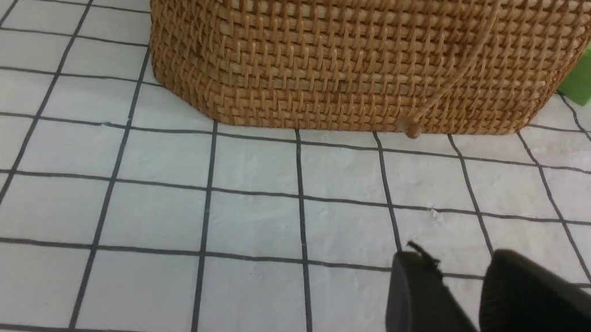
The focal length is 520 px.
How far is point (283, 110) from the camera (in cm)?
30.0
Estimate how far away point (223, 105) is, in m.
0.296
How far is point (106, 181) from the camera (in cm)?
26.4
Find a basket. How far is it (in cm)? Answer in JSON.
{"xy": [414, 39], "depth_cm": 27.2}
